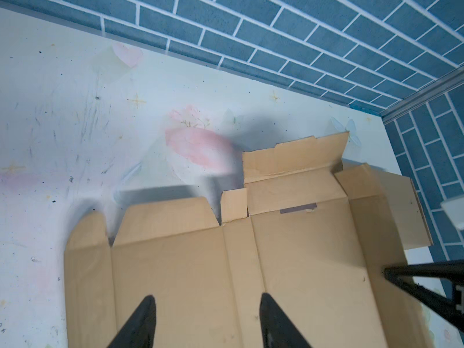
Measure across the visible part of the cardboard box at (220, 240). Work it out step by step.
Real size ≈ 43.6 cm
Opposite edges: (68, 240), (400, 240)
Apparent size = 400 - 68 = 332 px
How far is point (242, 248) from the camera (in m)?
0.294
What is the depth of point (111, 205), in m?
0.281
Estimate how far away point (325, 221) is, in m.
0.309
